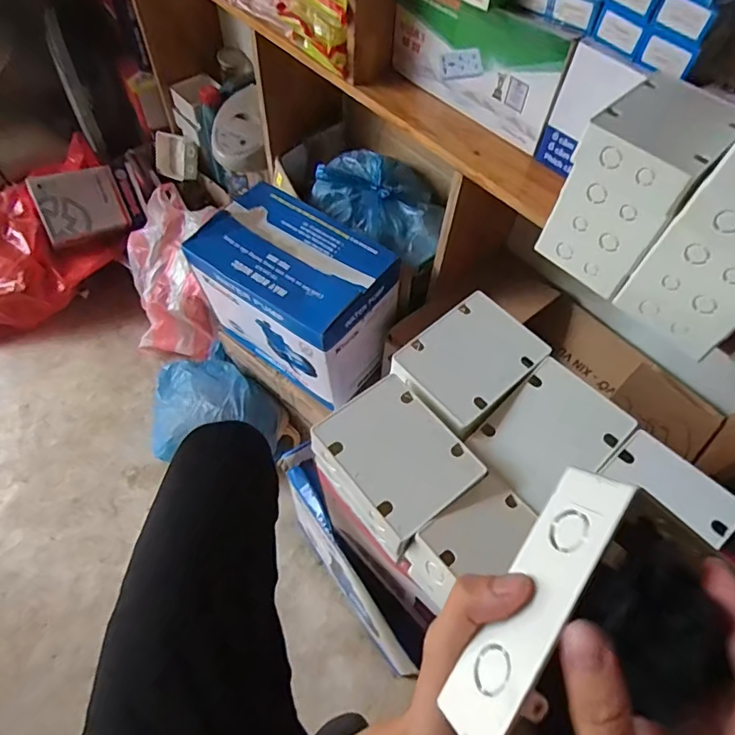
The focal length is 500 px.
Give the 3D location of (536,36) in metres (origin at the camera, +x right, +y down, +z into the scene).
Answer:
(0.198, -0.388, 0.589)

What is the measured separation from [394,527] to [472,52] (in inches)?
24.08

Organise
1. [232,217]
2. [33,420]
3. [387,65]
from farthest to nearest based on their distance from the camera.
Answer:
[33,420] > [232,217] > [387,65]

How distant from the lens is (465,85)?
70.2 cm

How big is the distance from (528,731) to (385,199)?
84.7 centimetres

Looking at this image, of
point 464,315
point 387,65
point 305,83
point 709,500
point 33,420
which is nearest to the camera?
point 709,500

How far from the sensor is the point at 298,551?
104.1cm

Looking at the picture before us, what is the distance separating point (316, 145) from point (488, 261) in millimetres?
438

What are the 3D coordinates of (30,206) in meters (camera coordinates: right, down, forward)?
(-0.849, -0.406, 1.265)

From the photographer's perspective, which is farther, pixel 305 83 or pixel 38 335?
pixel 38 335

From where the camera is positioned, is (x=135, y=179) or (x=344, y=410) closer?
(x=344, y=410)

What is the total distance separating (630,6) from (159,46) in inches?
47.29

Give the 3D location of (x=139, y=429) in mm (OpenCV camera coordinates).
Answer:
(-545, 149, 1204)

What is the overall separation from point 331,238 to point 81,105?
1.03 metres

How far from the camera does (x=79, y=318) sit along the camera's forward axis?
1377mm

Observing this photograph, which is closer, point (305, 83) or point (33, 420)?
point (305, 83)

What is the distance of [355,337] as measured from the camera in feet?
2.74

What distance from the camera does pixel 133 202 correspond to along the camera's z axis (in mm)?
1300

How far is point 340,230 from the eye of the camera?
2.803ft

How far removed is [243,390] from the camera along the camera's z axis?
3.428ft

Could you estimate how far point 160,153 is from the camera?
142.5 centimetres

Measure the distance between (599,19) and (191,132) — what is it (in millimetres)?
1163

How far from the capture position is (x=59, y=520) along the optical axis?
3.549 ft
